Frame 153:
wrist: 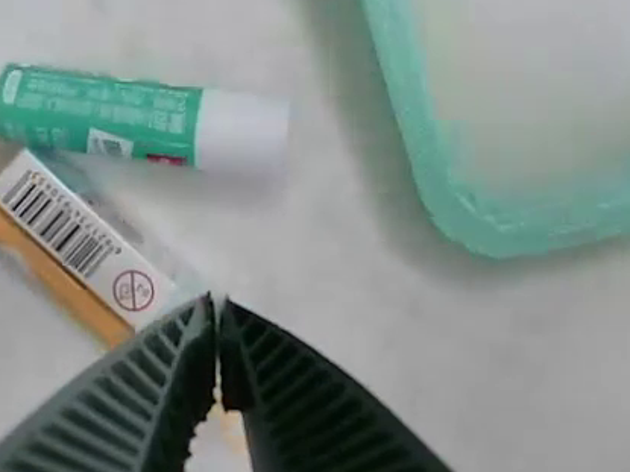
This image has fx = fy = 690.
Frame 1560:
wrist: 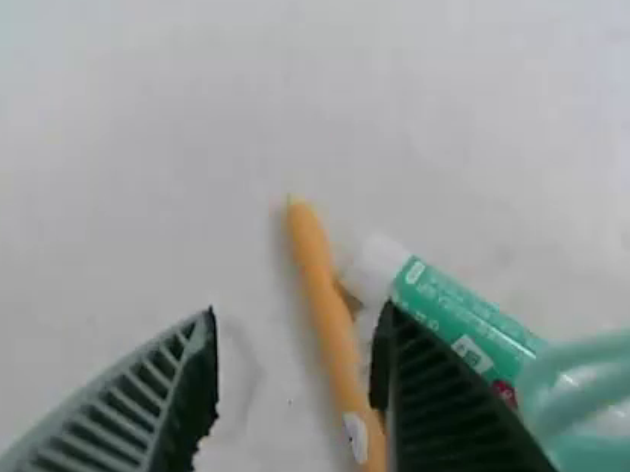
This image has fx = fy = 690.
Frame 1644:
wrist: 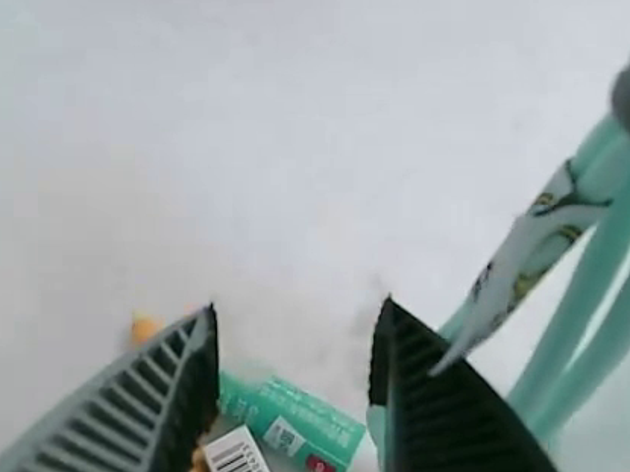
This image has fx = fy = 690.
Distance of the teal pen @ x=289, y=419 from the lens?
197 millimetres.
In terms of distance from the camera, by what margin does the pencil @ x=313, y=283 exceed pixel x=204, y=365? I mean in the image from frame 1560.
65 millimetres.
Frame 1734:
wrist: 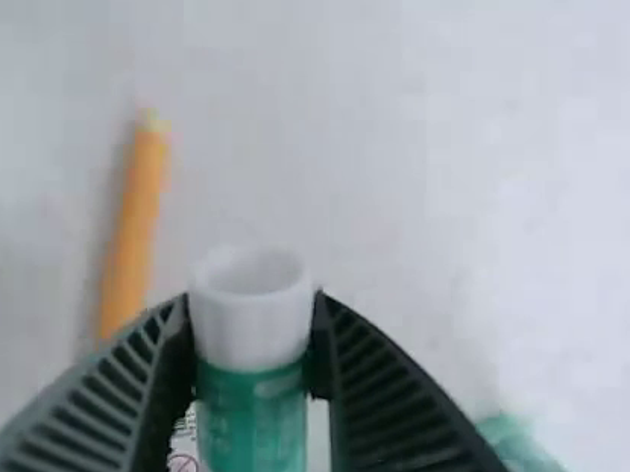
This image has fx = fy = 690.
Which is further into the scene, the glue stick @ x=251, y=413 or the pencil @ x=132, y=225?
The pencil.
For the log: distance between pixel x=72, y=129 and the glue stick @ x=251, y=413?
95 millimetres.
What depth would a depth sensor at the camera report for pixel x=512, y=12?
190 millimetres.
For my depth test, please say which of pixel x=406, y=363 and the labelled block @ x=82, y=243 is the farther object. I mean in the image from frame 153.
Pixel x=406, y=363.
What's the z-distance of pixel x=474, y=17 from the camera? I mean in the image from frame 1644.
297 millimetres.
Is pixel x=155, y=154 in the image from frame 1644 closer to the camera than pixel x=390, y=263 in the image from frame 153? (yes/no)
No.
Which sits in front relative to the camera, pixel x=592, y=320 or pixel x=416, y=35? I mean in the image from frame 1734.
Pixel x=416, y=35.
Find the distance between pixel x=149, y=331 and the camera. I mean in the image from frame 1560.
183 millimetres.
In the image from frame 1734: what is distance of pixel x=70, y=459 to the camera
92 millimetres.
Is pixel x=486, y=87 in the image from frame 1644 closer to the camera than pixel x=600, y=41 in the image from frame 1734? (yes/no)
No.
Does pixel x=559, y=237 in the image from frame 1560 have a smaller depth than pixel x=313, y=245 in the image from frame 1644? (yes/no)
Yes.
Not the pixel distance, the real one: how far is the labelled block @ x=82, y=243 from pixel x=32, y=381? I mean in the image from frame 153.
45 millimetres.
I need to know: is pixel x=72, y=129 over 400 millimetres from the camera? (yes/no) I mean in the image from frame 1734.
No.
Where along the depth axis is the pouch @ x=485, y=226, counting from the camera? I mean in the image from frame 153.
168 millimetres.
